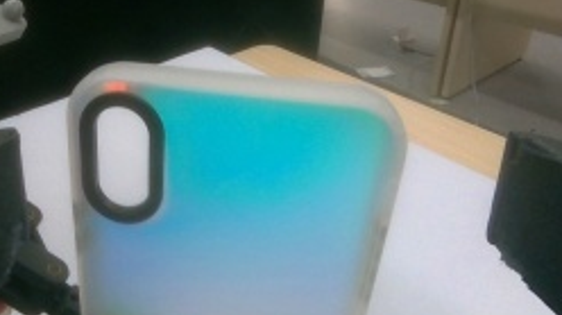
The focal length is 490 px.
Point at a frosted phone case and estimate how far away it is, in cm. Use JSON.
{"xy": [230, 266], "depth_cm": 10.0}
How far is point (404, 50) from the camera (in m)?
2.12
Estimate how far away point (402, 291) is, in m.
0.29
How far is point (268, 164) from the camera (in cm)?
9.0
